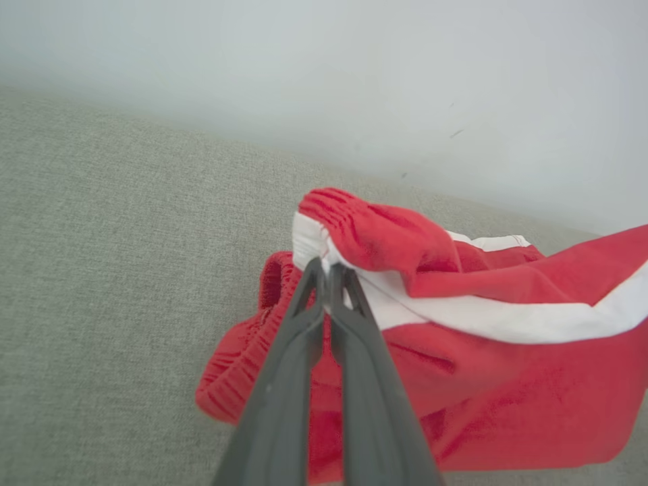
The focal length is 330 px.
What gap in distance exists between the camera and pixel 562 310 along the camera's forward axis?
13.2cm

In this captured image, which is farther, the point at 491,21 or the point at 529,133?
the point at 529,133

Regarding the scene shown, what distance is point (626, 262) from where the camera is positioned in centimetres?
15.8

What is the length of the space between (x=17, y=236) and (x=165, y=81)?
0.846 ft

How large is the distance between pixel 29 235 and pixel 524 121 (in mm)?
493

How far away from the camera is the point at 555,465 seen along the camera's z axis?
16.6cm

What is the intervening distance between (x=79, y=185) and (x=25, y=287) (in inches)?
2.63

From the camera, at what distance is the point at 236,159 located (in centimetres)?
24.7

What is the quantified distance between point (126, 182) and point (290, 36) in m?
0.224

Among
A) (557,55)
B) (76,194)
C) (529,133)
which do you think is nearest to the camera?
(76,194)

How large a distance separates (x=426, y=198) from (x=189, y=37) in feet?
0.912

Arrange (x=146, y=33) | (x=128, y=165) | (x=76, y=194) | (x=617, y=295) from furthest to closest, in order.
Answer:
(x=146, y=33)
(x=128, y=165)
(x=76, y=194)
(x=617, y=295)

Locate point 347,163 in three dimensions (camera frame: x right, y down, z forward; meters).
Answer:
(0.031, -0.109, 0.451)

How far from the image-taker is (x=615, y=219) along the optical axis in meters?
0.578

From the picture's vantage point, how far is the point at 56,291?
5.74 inches

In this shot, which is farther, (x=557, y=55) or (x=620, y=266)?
(x=557, y=55)

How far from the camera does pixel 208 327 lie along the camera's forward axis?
0.160 m

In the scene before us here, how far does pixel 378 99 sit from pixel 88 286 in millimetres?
339

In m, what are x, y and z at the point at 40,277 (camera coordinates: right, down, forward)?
(-0.129, 0.016, 0.147)

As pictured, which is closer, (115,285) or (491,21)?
(115,285)

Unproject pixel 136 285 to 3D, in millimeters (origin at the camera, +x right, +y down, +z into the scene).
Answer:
(-91, 21, 160)

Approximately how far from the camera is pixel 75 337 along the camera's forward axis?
0.138 metres

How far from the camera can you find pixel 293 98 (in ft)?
1.213
